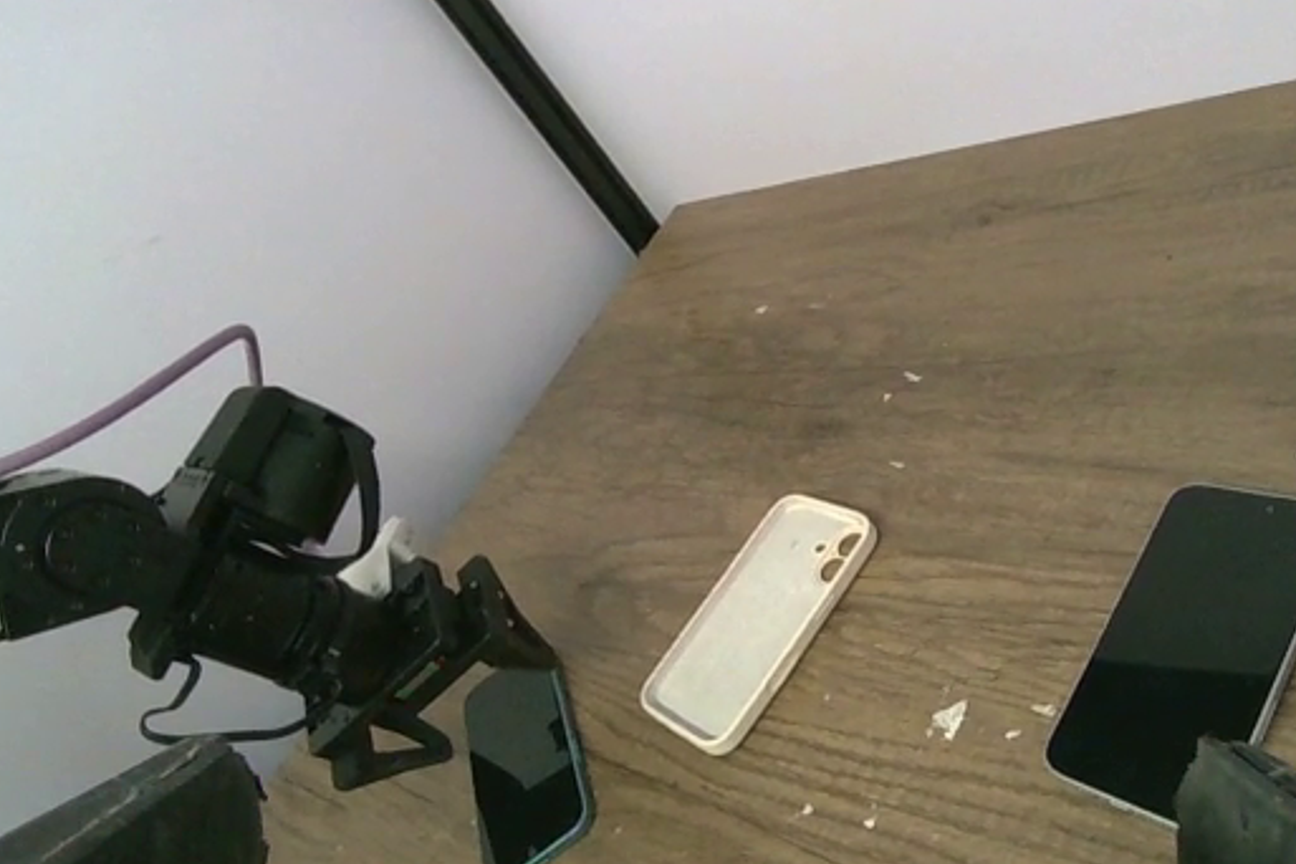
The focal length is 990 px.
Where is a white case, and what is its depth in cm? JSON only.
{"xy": [711, 688], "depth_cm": 52.9}
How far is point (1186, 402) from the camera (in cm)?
48.0
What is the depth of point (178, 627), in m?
0.433
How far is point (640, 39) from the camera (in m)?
0.828
